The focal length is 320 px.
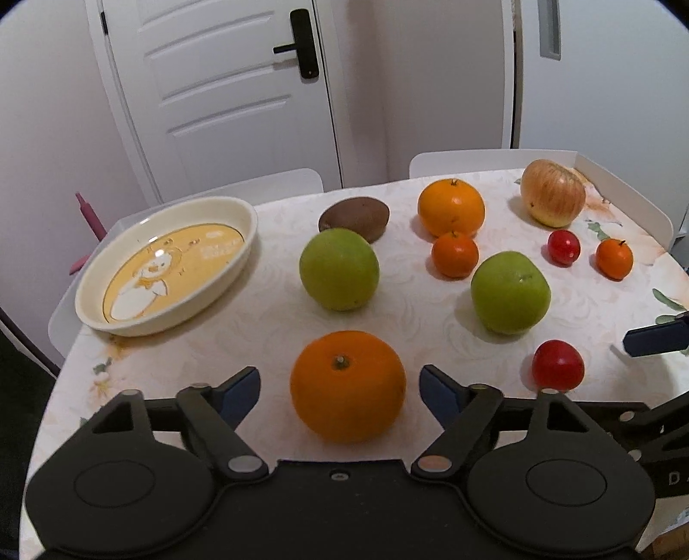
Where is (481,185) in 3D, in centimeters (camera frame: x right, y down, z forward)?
(17.2, -13.8, 34.9)

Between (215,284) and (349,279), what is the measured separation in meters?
0.102

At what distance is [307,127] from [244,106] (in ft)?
0.830

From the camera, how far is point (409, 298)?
231mm

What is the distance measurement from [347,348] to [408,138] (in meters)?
0.900

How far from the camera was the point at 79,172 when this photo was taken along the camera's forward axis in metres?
0.713

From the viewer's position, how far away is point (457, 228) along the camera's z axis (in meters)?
0.253

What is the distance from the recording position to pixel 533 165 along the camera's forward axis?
260 mm

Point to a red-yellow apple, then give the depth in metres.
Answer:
[553, 193], 0.242 metres

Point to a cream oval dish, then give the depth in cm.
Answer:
(166,265), 29.8 cm

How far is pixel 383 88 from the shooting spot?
3.145 ft

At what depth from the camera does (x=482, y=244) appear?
10.52 inches

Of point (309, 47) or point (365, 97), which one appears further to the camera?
point (365, 97)

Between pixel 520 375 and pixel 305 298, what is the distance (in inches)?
6.42

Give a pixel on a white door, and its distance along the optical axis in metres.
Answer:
(224, 86), 0.920 metres

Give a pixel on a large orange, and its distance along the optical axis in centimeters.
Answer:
(346, 385), 13.9 centimeters

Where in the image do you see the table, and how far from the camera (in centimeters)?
(267, 327), 22.8 centimeters

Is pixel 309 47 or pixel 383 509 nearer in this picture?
pixel 383 509

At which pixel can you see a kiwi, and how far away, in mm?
(353,217), 265 mm

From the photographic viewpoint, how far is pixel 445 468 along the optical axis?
0.058 m

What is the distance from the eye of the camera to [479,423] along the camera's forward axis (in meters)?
0.075

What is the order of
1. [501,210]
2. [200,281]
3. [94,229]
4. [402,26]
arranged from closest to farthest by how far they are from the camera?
[200,281]
[501,210]
[94,229]
[402,26]

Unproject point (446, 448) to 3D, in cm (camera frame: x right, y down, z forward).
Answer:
(2.5, 3.5, 6.6)
